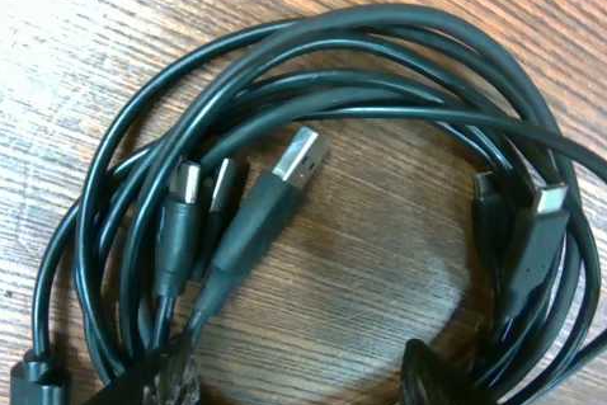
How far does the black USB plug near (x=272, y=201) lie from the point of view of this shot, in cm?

9.1 cm

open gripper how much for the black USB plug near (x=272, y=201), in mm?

11 mm

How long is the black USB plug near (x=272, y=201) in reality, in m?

0.053 m

